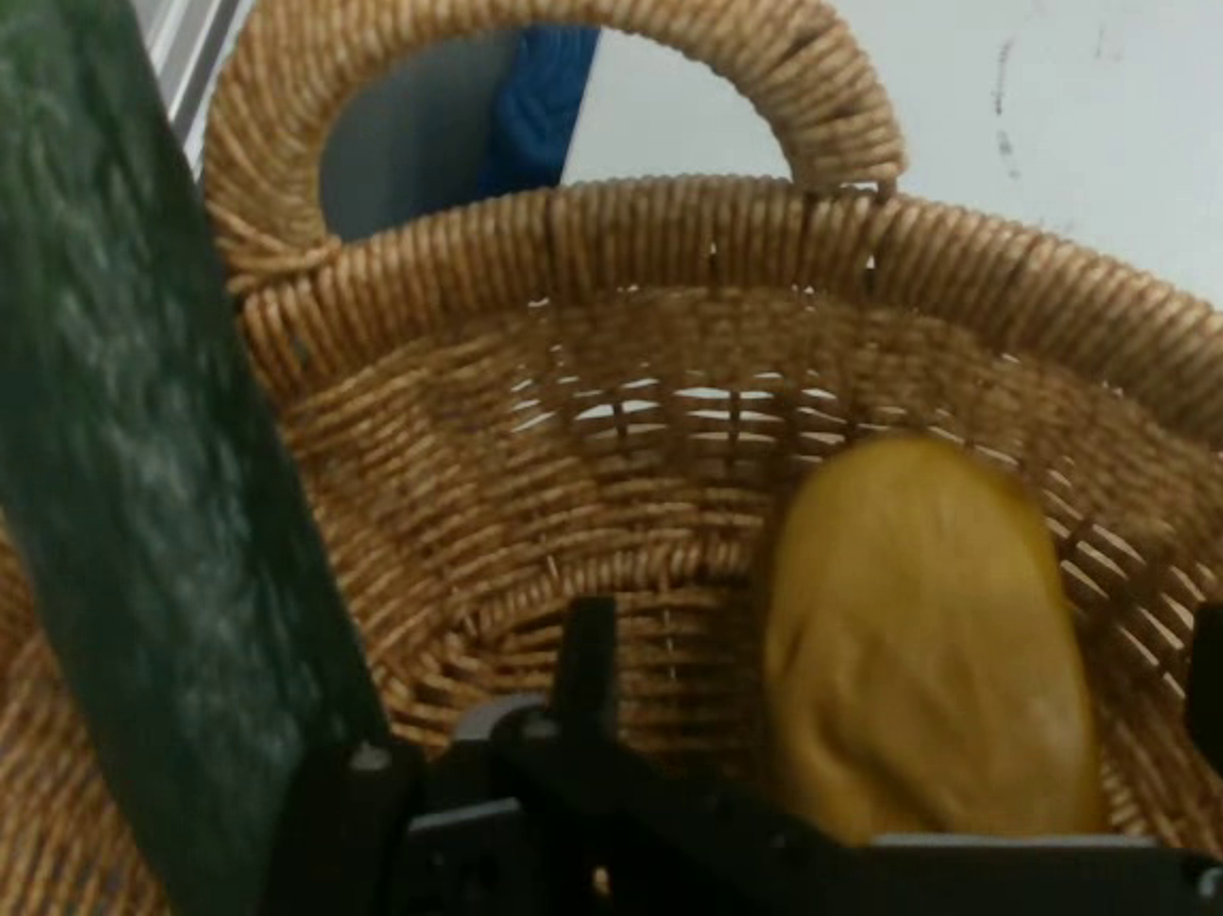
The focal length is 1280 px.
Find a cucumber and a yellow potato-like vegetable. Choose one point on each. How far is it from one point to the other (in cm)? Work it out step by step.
Cucumber: at (131, 533), depth ≈ 16.6 cm
Yellow potato-like vegetable: at (927, 640), depth ≈ 18.3 cm
Difference in the image plane ≈ 10.7 cm
Depth difference = 18.3 − 16.6 = 1.7 cm
Straight-line distance = √(difference in the image plane² + depth difference²) = √(10.7² + 1.7²) = 10.8 cm
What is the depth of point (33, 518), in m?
0.168
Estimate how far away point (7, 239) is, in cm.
16.8
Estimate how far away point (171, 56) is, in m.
0.418
